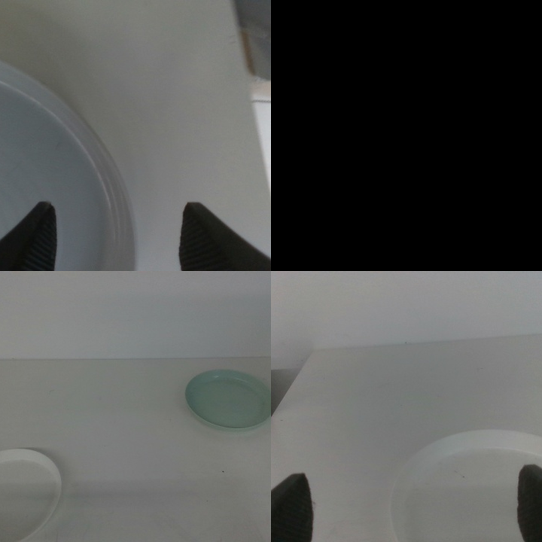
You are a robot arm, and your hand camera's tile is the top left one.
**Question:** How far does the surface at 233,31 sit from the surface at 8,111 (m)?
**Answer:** 0.113 m

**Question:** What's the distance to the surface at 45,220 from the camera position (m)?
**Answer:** 0.098 m

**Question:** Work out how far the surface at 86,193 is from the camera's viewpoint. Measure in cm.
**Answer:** 17.5 cm

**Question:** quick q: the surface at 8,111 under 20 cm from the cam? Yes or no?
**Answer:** yes

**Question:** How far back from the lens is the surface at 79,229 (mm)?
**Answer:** 180 mm

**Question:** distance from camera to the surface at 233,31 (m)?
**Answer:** 0.166 m

